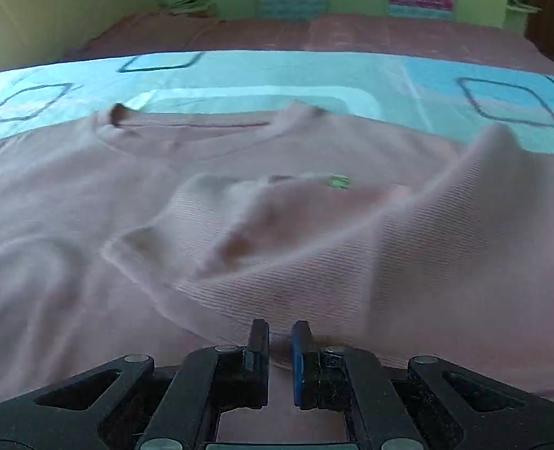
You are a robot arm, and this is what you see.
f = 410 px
foreground pick, the surface at <137, 29> vs the surface at <526, 127>	the surface at <526, 127>
Euclidean the surface at <202, 332>–the surface at <325, 105>	26.0 cm
the surface at <325, 105> depth estimate	35.5 cm
the surface at <119, 119> farther than the surface at <312, 274> by	19.7 cm
